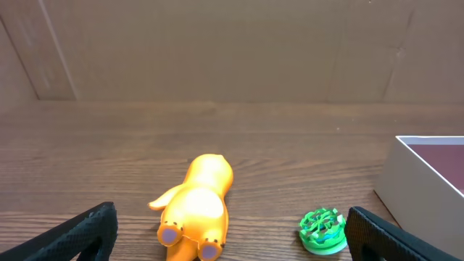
Please report the distance between the fingertips and the green disc toy seen at [322, 223]. Use centimetres.
approximately 19.1 centimeters
Determine whether the orange plush toy seen at [192, 231] is positioned to the right of the gripper in the frame. True or false?
false
what's the forward distance to the orange plush toy seen at [192, 231] from the fingertips along the gripper's axis
Use centimetres.
approximately 7.8 centimeters
